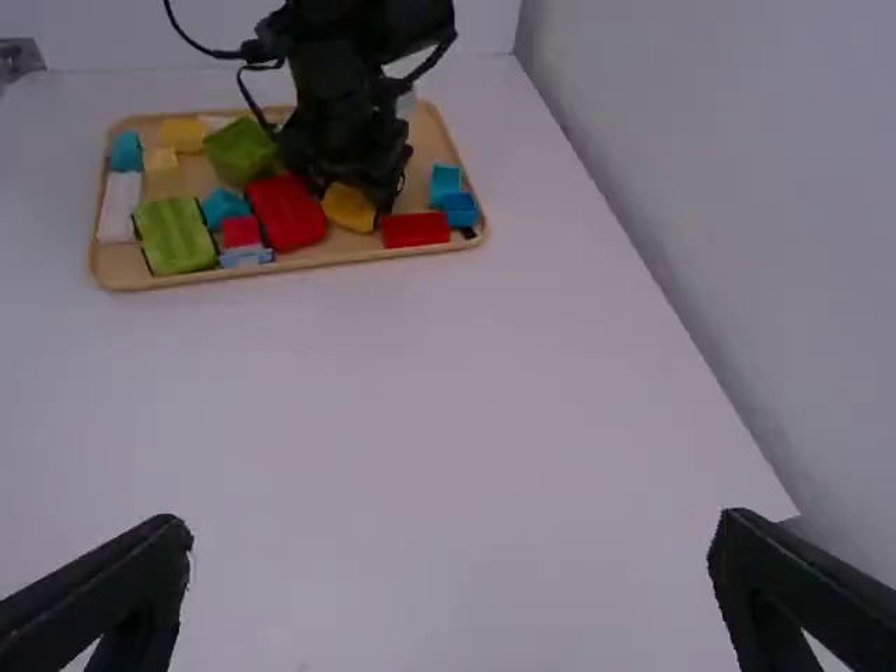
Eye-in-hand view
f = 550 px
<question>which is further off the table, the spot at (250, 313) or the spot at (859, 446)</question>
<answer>The spot at (859, 446).</answer>
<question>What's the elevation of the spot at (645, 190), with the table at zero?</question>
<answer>3.5 cm.</answer>
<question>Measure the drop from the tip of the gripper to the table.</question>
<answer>29.4 cm.</answer>
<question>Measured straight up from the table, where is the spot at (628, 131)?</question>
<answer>6.3 cm.</answer>
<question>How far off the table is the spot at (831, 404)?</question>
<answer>6.1 cm.</answer>
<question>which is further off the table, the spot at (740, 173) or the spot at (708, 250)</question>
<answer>The spot at (740, 173).</answer>
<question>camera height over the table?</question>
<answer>39.0 cm.</answer>
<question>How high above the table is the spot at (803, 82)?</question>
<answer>21.1 cm.</answer>
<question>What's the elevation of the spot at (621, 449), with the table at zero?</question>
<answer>0.0 cm.</answer>
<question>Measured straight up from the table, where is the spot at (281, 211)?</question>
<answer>3.0 cm.</answer>
